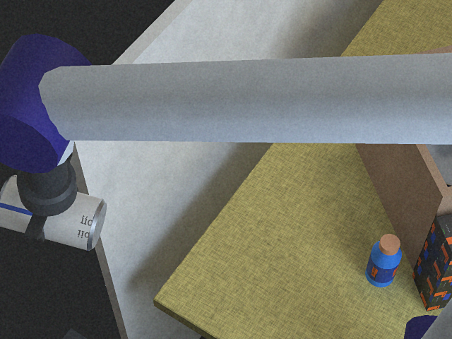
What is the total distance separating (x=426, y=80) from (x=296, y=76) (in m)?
0.103

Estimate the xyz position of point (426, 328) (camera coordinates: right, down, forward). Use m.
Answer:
(0.253, 0.201, 1.006)

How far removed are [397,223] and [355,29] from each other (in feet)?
2.224

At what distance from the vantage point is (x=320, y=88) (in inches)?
24.44

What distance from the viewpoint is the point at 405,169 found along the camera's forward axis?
3.972 ft

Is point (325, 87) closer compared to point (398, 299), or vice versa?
point (325, 87)

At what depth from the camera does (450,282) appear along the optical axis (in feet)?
3.818

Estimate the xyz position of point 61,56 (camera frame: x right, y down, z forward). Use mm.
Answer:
(-156, -107, 757)

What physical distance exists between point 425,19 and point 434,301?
2.108 feet

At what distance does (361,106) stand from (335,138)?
40 mm

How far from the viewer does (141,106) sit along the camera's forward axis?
2.252 feet

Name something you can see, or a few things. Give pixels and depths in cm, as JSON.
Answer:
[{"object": "bottle", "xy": [383, 260], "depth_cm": 120.1}]

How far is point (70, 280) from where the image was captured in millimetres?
2002

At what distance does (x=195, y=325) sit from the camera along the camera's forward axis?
1.230 meters

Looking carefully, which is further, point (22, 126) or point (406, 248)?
point (406, 248)

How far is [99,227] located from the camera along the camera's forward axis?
3.243ft

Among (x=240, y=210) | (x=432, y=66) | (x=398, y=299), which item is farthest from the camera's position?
(x=240, y=210)

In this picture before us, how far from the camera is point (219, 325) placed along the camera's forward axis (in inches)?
48.36
